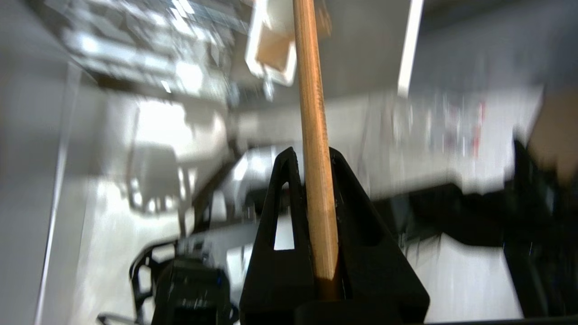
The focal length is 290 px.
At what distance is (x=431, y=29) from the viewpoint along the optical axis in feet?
2.585

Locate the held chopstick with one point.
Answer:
[316, 180]

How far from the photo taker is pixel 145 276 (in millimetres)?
474

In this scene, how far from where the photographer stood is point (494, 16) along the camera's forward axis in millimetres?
645

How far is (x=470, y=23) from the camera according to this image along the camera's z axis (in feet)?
2.282
